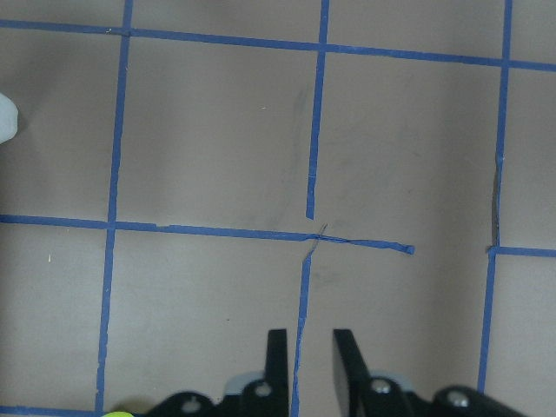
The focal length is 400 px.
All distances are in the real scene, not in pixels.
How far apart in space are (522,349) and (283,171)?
0.386 m

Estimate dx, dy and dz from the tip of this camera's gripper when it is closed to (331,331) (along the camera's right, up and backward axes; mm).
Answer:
(54, -96, -351)

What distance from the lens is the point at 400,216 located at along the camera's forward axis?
1.681ft

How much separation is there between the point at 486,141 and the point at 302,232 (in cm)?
26.3

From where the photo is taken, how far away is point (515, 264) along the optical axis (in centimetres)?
51.9

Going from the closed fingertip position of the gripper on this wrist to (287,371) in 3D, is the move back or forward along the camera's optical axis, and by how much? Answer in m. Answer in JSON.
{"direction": "back", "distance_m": 0.035}

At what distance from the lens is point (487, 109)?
0.515 meters

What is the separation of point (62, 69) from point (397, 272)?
1.598ft

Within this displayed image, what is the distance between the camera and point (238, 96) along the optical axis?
1.650ft

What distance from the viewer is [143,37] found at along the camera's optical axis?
49.8 centimetres

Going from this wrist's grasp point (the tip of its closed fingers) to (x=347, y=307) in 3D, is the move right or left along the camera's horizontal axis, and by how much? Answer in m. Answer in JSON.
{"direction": "right", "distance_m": 0.074}

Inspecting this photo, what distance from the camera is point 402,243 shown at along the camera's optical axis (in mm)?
513

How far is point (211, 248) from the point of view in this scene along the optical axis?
504 mm

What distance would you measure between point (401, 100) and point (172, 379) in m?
0.454

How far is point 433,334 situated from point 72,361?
456mm

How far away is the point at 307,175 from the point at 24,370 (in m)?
0.426

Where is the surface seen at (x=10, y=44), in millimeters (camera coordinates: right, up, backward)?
(-330, 203, -492)

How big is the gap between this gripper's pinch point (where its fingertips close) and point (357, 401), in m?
0.048

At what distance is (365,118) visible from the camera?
1.671 ft

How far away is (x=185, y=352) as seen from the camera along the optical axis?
0.504 metres

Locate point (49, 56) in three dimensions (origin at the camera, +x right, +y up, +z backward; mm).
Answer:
(-282, 190, -494)

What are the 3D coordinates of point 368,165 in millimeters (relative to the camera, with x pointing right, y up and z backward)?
(113, 56, -510)
